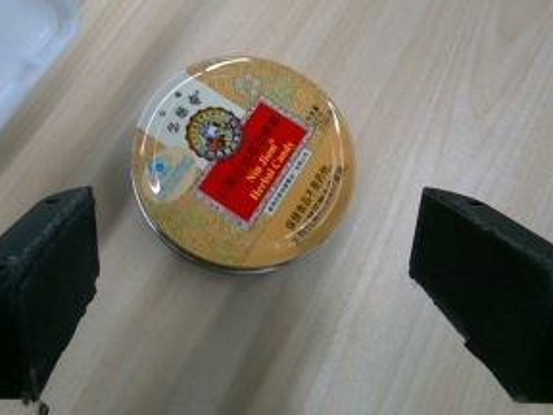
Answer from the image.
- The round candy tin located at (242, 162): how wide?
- Around 6.9 cm.
